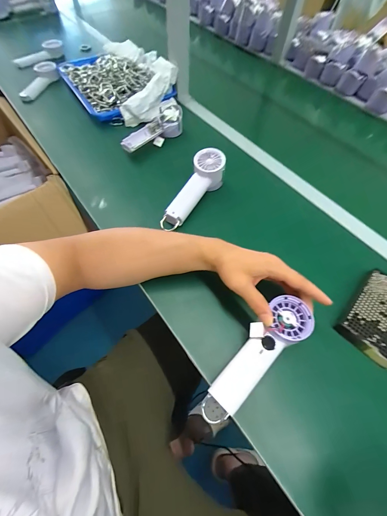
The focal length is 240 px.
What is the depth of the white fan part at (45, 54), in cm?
79.5
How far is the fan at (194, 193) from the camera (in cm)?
48.9
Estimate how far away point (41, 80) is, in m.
0.726
